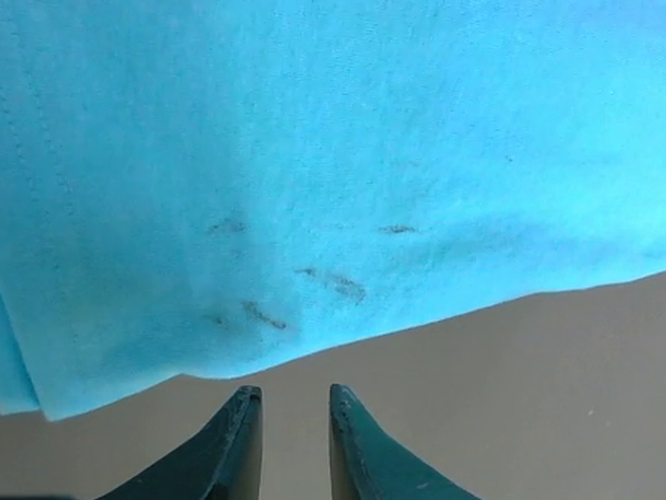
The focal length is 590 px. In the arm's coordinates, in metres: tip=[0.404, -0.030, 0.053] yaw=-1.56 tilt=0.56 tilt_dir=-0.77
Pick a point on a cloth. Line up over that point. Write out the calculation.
Cloth: pixel (202, 169)
Going straight down, the gripper lands at: (265, 364)
Gap right in the picture ~ -0.014 m
Gap up in the picture ~ 0.055 m
Picture right, in the arm's axes = (cos(yaw), sin(yaw)) = (cos(-1.56), sin(-1.56)) = (0.011, -1.000)
Picture up, in the arm's axes = (-sin(yaw), cos(yaw)) = (1.000, 0.011)
Move = gap right * picture right + gap up * picture up = -0.014 * (0.011, -1.000) + 0.055 * (1.000, 0.011) = (0.055, 0.015) m
Target = tip + move = (0.404, -0.030) + (0.055, 0.015) = (0.459, -0.015) m
Length of the move = sqrt(0.055**2 + 0.015**2) = 0.057 m
Lined up before moving (within 0.02 m)? 0.057 >= 0.02, so no
